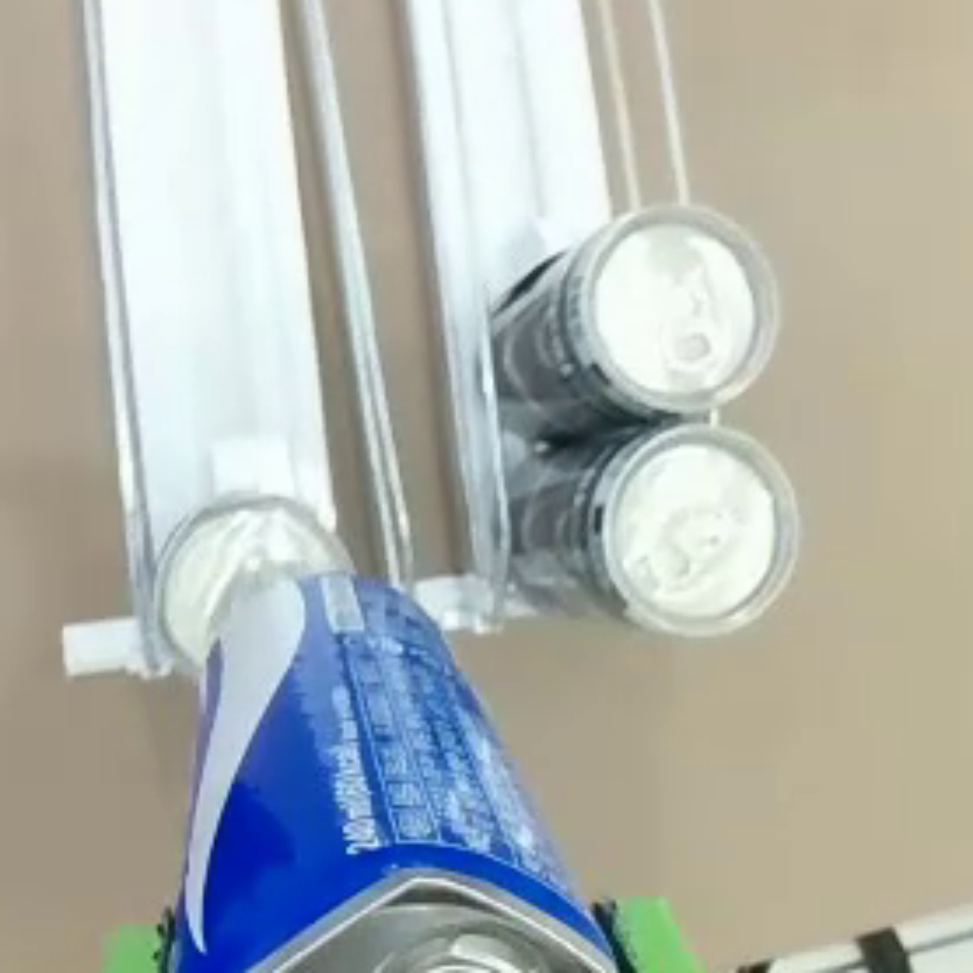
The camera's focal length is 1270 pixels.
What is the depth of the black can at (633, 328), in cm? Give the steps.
Physical size ≈ 5.3 cm
Edge pixels: (614, 222), (650, 421)
Size in pixels = sqrt((650 - 614)^2 + (421 - 222)^2) = 202 px
Depth = focal length * physical size / size in pixels = 1270 * 5.3 / 202 = 33.3 cm
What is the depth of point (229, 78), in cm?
43.8
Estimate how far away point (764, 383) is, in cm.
47.0
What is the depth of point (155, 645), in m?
0.442
